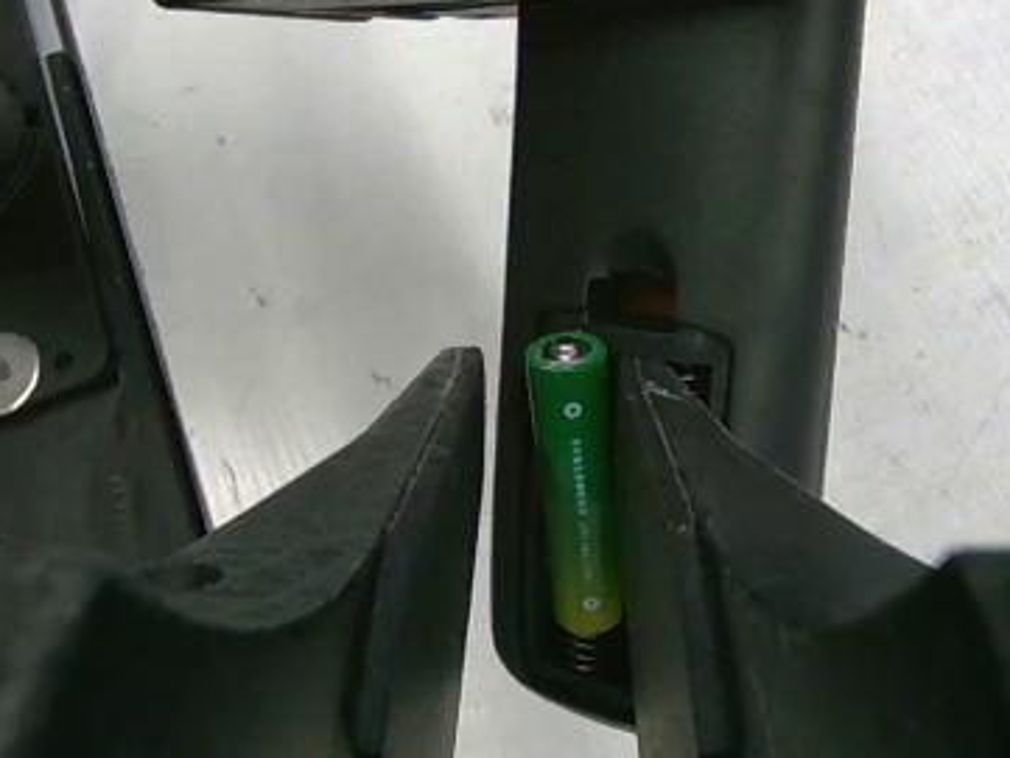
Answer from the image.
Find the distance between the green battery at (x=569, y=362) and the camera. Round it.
approx. 0.14 m
